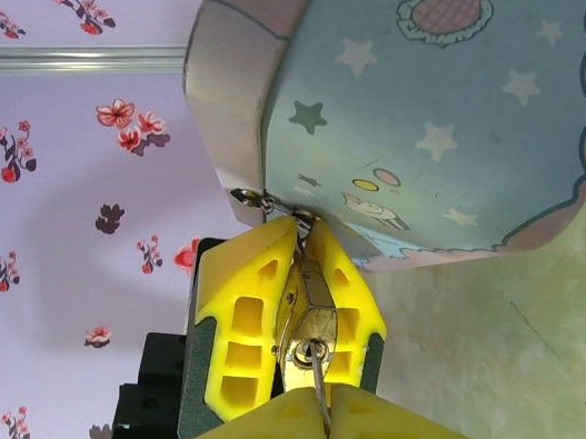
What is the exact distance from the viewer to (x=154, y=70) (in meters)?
0.86

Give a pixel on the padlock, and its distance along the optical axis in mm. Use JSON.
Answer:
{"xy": [309, 302], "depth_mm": 113}

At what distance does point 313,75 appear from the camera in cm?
8.7

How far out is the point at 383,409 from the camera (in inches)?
2.97

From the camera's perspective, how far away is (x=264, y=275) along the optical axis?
0.417ft

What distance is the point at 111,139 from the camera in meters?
0.83

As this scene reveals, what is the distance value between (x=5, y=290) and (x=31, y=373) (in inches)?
6.04

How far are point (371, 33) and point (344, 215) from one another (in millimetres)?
53

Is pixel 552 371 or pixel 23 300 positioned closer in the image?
pixel 552 371

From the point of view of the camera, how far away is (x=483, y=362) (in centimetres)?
22.0

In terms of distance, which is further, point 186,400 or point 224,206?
point 224,206

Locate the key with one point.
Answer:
(319, 380)

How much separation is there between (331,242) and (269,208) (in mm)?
31

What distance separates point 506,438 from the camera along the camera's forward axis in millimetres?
198

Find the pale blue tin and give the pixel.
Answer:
(449, 116)

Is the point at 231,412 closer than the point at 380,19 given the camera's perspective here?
No

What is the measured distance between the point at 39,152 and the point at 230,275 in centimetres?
84.0

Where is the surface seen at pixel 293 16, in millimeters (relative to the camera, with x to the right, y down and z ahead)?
(0, -39, 85)

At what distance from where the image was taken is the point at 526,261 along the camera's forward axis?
179mm

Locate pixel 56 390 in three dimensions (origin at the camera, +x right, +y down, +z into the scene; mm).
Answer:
(-407, 295, 751)
